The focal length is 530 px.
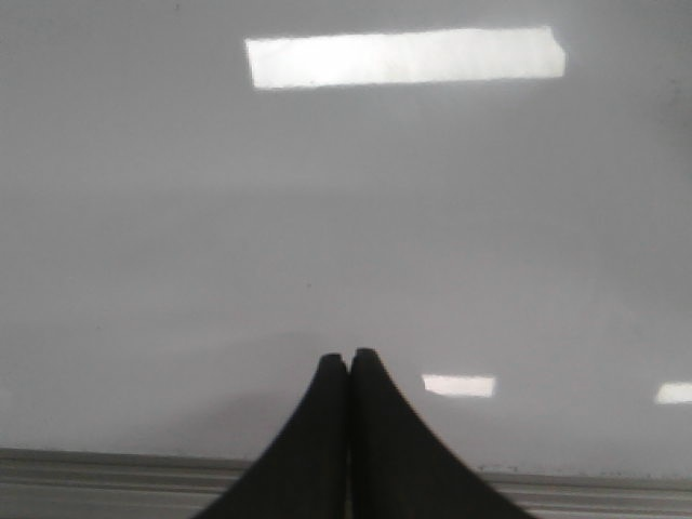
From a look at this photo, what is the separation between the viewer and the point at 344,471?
7.5 centimetres

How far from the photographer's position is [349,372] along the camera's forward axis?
4.19 inches

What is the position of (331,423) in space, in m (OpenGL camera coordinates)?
(-0.003, -0.028, -0.084)

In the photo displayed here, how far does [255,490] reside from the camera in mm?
67

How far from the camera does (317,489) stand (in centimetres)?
6.7

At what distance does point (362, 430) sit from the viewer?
85 mm

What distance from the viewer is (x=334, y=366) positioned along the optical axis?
4.18 inches

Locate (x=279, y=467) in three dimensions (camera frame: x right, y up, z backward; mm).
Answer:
(-10, -30, -72)

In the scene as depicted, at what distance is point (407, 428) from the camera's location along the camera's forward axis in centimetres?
8.2

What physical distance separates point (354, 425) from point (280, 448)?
1.7 centimetres

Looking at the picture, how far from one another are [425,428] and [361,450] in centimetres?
1.1

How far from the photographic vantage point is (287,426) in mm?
84

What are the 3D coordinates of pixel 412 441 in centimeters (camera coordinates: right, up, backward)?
(0.9, -2.8, -7.8)

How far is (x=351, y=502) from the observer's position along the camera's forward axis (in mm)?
100
